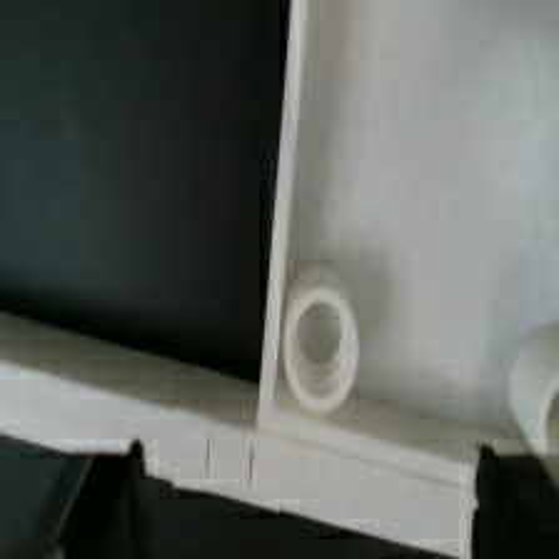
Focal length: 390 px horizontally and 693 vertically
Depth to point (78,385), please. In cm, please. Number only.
17.9
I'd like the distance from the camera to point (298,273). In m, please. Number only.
0.193
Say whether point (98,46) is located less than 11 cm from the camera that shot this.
no
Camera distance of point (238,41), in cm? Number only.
18.3
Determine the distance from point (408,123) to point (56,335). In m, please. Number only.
0.183
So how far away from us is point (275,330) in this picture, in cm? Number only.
17.3
